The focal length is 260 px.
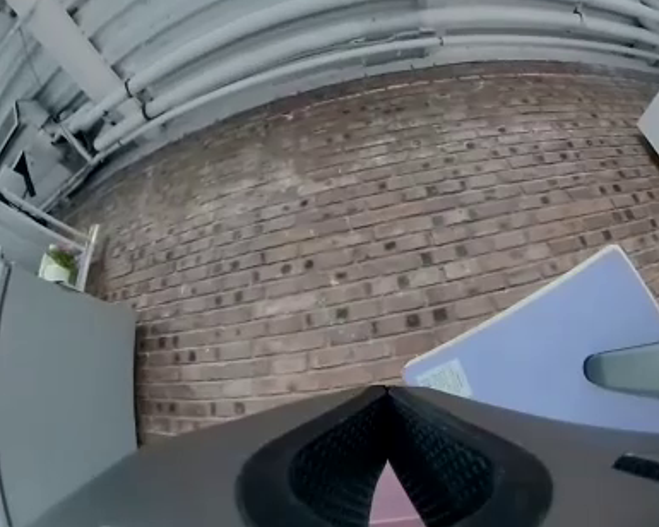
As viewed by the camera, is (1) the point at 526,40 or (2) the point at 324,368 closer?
(2) the point at 324,368

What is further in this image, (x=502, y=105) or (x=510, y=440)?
(x=502, y=105)

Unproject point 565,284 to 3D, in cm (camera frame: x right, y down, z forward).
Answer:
(18.8, 1.9, 15.3)

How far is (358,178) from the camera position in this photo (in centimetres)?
91.9

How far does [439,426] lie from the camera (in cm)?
7.0

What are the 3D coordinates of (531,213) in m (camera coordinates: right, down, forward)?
(0.657, -0.171, 0.675)

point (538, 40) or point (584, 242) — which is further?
point (538, 40)

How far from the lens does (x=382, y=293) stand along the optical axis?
74.3cm

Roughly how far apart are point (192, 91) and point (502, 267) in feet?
5.114

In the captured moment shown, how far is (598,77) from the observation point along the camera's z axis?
76.9 centimetres

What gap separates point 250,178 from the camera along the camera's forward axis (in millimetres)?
1086

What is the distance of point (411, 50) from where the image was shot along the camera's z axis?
1034 millimetres

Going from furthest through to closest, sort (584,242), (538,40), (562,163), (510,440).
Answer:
1. (538,40)
2. (562,163)
3. (584,242)
4. (510,440)

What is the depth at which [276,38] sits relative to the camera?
0.977 m

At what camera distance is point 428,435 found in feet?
0.243

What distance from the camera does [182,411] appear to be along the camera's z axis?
0.815 metres

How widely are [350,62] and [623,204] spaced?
1.411 metres

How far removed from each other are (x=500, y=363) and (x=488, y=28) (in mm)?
1539

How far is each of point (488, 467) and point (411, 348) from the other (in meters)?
0.667

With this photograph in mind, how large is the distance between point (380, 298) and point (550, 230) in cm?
60.4

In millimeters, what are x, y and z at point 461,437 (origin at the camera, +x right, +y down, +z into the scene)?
(36, 52, 61)

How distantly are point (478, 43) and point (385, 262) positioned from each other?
1248 millimetres

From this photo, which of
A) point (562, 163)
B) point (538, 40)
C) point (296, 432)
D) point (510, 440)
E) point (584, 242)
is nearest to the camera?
point (510, 440)
